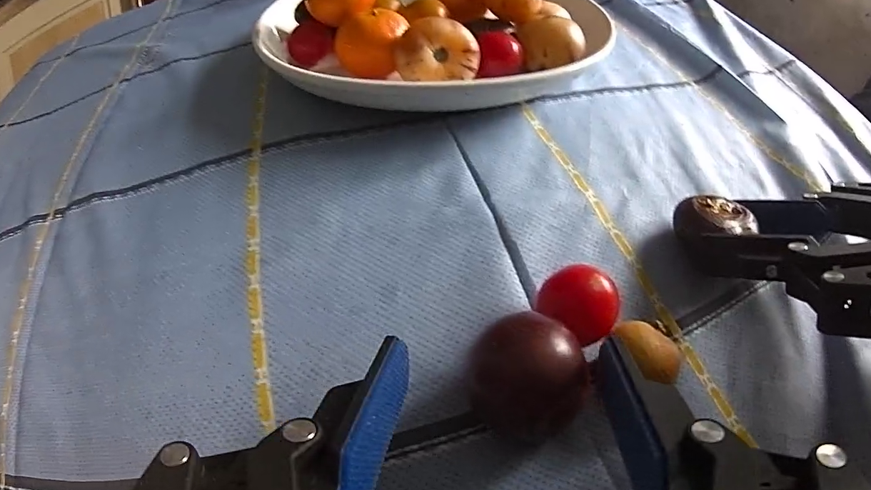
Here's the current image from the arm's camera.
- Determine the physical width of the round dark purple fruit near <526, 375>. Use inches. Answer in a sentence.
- A gripper closing on the round dark purple fruit near <526, 375> needs an opening of about 1.4 inches.
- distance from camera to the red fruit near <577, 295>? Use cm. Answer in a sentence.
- From where the picture was taken, the red fruit near <577, 295> is about 14.3 centimeters away.
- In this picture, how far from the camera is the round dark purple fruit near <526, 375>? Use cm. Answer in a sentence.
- The round dark purple fruit near <526, 375> sits 11.4 centimeters from the camera.
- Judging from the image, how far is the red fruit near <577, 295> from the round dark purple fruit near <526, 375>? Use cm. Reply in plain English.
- Straight-line distance, the red fruit near <577, 295> to the round dark purple fruit near <526, 375>: 3.9 centimeters.
